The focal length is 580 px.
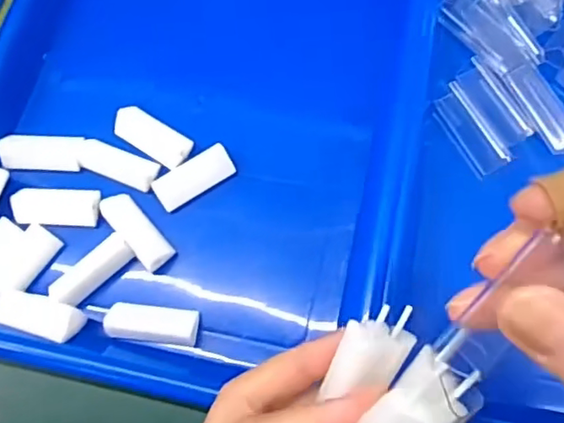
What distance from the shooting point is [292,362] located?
233 millimetres

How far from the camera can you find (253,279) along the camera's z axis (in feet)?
1.079

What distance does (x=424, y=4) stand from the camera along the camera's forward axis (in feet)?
1.109

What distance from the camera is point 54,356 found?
294 mm

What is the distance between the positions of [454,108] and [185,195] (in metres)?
0.163

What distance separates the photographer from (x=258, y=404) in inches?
9.05

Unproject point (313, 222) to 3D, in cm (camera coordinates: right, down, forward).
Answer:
(1.8, 0.6, 33.6)

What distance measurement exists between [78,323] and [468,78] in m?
0.257

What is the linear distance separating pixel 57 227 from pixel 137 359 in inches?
3.42

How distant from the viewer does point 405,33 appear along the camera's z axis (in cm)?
33.0

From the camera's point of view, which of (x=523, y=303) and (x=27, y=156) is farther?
(x=27, y=156)

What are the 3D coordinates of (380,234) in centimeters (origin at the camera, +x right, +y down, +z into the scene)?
(5.0, 1.1, 29.5)

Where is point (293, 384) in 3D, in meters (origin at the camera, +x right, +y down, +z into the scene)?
(0.005, 0.068, 0.231)

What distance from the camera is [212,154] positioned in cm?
33.5

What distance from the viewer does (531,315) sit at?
0.538 ft

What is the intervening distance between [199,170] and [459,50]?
0.171 metres

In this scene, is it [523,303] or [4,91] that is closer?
[523,303]

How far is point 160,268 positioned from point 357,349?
0.456 ft

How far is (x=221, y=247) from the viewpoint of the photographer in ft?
1.089

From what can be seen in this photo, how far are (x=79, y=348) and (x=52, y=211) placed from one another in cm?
8.0
